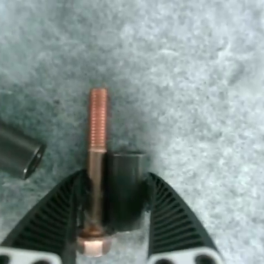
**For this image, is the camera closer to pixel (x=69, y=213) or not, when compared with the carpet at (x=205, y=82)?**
Yes

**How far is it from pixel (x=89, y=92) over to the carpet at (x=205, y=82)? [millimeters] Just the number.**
59

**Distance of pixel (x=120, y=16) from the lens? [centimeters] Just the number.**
12.3

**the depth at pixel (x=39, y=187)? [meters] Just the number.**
0.116

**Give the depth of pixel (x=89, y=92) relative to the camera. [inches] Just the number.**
4.7

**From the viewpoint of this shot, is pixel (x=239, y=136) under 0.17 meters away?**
Yes

